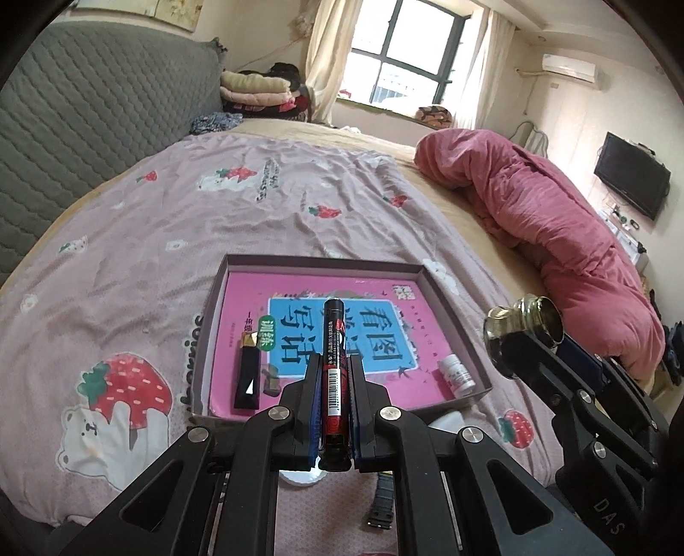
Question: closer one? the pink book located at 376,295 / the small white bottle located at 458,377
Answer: small white bottle

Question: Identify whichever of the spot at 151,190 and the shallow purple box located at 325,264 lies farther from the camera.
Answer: spot at 151,190

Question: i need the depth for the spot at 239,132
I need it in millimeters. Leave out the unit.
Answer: 1069

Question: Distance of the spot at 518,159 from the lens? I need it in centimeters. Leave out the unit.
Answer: 65.4

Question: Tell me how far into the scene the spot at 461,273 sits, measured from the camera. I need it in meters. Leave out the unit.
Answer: 0.479

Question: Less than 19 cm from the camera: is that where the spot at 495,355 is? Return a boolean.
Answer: True

